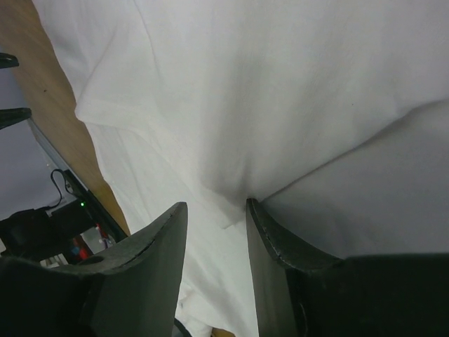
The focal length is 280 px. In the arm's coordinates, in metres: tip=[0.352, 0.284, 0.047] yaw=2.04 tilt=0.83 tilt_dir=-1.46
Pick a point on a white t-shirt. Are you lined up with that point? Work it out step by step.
White t-shirt: at (280, 84)
Where the gripper would land, going straight down: (228, 198)
Error right in the image ≈ 0.027 m
Error up in the image ≈ 0.069 m
Image right, in the arm's axes = (cos(yaw), sin(yaw)) = (cos(2.04), sin(2.04)) = (-0.452, 0.892)
Image up, in the arm's axes = (-sin(yaw), cos(yaw)) = (-0.892, -0.452)
Move = error right × image right + error up × image up = 0.027 × (-0.452, 0.892) + 0.069 × (-0.892, -0.452) = (-0.074, -0.007) m
Goal = tip + move = (0.352, 0.284) + (-0.074, -0.007) = (0.278, 0.277) m
Length of the move = √((-0.074)² + (-0.007)²) = 0.074 m
Lined up (within 0.02 m)? 0.074 ≥ 0.02, so no
